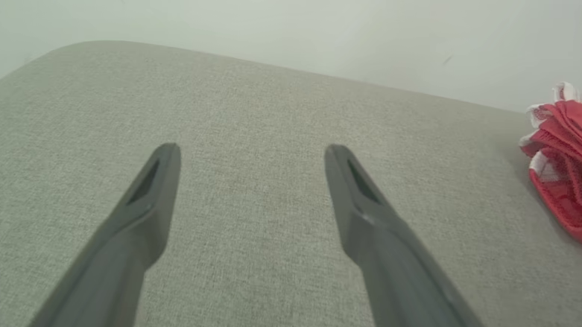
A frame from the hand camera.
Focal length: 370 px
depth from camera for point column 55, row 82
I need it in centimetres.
33.8 centimetres
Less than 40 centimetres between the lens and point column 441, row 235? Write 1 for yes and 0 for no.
1
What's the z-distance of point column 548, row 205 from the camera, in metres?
0.299 metres
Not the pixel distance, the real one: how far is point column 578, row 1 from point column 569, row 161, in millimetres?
434 millimetres
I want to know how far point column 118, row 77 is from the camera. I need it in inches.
14.2 inches
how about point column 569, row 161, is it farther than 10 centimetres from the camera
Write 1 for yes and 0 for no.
1
